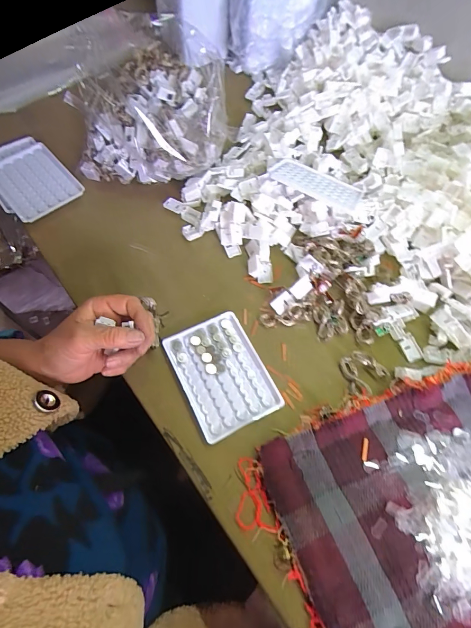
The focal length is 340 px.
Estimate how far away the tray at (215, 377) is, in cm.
38.9
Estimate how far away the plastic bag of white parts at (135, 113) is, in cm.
48.8
